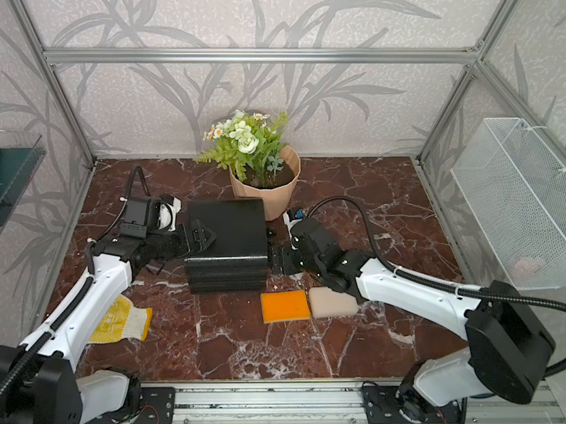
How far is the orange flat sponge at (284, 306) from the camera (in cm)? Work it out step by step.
Edges: (261, 309), (307, 304)
Real size ≈ 11.8 cm
Size in pixels = √((307 - 261)² + (309 - 304)²) = 46 px
Focal length ≈ 350 px
Depth = focal length · real size / size in pixels = 350 · 11.8 / 46 = 89.8 cm
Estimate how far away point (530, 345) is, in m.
0.452
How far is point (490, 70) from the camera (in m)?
0.933
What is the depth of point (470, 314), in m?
0.454
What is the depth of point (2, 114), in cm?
83.4
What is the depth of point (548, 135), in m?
0.762
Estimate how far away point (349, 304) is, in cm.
89.0
